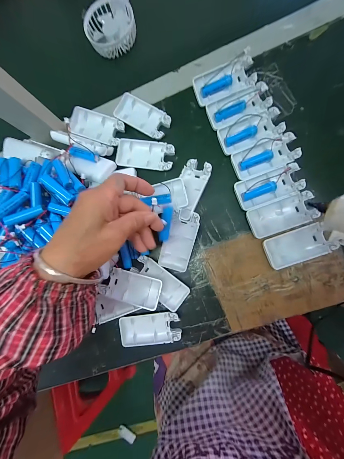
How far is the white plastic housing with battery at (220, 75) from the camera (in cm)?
30.3
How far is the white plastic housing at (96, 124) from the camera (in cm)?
33.0
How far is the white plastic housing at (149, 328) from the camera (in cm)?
30.3
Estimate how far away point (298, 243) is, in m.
0.272
